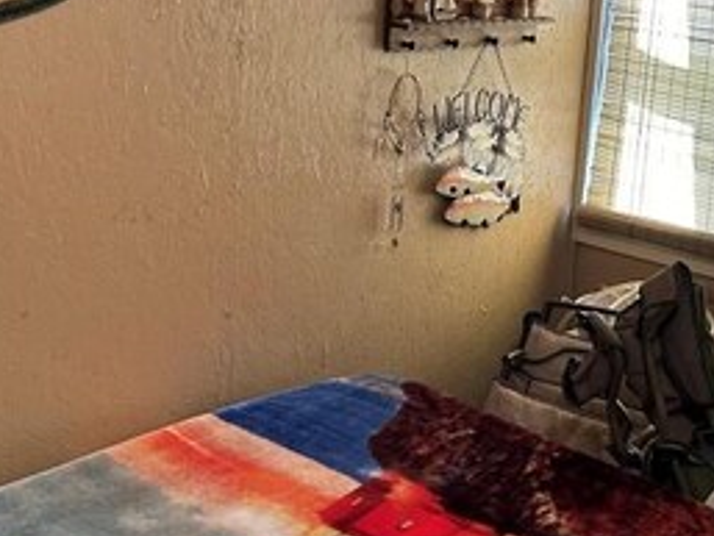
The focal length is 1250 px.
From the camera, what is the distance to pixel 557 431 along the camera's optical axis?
268 cm

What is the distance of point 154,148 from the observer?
2.41m

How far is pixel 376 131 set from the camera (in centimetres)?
282

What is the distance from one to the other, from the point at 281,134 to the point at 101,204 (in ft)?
1.43

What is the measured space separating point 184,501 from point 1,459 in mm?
365

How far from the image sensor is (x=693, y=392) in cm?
241

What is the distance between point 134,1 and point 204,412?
0.86 meters

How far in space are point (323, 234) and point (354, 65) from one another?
1.23 feet

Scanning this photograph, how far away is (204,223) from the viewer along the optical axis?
8.35 feet

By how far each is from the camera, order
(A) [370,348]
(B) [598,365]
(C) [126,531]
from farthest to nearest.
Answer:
(A) [370,348], (B) [598,365], (C) [126,531]

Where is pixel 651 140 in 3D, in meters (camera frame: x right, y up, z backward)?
(0.79, 0.34, -3.29)

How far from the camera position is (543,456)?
7.85ft

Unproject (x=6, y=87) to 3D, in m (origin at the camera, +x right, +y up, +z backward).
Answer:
(-0.58, 0.30, -2.17)

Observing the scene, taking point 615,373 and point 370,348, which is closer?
point 615,373

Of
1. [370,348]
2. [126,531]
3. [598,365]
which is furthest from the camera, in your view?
[370,348]

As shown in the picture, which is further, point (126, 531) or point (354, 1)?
point (354, 1)

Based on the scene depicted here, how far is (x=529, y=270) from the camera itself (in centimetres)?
338

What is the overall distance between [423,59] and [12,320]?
1109 millimetres

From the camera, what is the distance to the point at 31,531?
82.9 inches

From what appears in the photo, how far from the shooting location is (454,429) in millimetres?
2488

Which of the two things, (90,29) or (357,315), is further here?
(357,315)

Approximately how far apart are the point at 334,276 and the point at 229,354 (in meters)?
0.31

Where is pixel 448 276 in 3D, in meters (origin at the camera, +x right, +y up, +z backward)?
(0.23, -0.02, -3.12)
